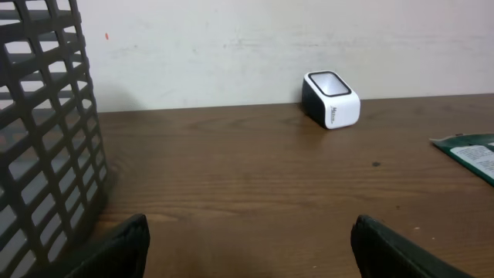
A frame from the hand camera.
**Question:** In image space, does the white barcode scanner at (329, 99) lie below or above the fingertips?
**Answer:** above

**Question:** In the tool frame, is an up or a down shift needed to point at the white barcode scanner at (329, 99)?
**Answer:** down

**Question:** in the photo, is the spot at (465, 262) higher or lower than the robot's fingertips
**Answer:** lower

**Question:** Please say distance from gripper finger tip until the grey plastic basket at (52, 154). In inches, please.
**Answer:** ~7.8 inches

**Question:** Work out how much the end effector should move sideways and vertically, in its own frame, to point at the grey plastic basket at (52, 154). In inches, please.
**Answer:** left by 6.4 inches, down by 1.2 inches

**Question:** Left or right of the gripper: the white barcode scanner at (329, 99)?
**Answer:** right

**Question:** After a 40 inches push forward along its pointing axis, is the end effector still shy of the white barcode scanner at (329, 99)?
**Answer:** no

